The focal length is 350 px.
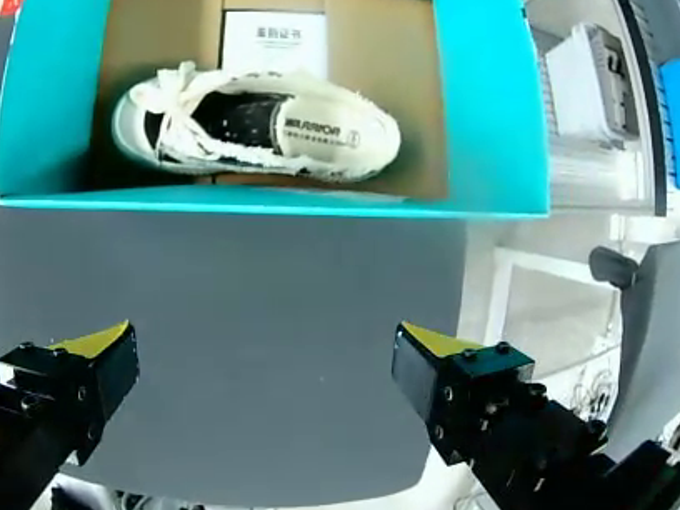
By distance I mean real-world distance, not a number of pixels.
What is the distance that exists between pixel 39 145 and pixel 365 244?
32.1 centimetres

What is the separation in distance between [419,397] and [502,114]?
0.852 feet

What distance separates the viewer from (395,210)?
209mm

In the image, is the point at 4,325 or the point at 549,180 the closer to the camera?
the point at 549,180

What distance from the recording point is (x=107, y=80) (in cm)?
27.8

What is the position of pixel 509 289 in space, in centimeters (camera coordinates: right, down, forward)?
(26.9, 6.0, 51.1)

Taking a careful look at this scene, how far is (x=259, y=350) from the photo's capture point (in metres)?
0.36

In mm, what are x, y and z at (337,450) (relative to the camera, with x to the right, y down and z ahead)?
(9, 251, 403)

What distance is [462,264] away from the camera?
39.4cm

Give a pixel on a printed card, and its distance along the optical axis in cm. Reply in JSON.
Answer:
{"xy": [275, 37], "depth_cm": 31.4}

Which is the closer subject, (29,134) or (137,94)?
(29,134)

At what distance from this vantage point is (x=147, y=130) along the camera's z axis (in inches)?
9.83

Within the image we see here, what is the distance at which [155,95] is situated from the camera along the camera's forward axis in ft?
0.77

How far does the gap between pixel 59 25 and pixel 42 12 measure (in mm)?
29

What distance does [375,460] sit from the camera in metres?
0.42

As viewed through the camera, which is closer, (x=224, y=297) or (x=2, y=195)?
(x=2, y=195)

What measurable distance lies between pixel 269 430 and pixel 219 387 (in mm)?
84

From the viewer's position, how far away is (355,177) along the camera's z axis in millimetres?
298

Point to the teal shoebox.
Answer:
(234, 200)
